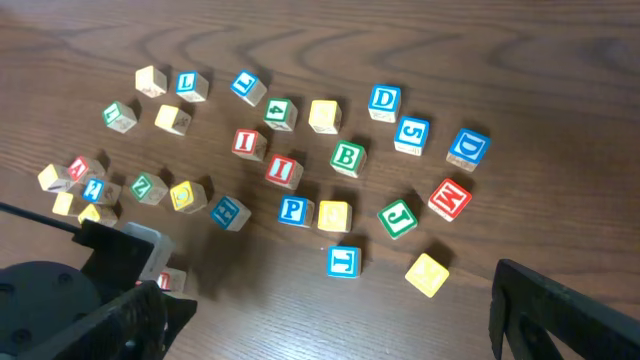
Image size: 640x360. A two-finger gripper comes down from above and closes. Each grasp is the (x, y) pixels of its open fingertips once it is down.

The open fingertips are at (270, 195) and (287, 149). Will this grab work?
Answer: Yes

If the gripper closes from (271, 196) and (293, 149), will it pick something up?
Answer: Yes

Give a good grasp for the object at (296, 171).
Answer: [[265, 160], [316, 183]]

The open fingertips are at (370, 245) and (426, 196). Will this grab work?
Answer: No

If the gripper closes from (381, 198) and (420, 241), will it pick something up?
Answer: Yes

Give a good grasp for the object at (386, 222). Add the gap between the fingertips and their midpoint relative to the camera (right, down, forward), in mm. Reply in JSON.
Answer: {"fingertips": [[378, 233], [419, 208]], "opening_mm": 52, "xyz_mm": [87, 45, 346]}

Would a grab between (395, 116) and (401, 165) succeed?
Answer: No

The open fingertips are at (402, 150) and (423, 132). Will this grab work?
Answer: No

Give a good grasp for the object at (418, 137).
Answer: [[389, 133], [435, 146]]

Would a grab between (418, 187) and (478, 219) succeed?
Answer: Yes

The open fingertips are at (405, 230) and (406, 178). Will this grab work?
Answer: No

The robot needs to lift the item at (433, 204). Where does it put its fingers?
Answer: [[426, 187], [468, 219]]

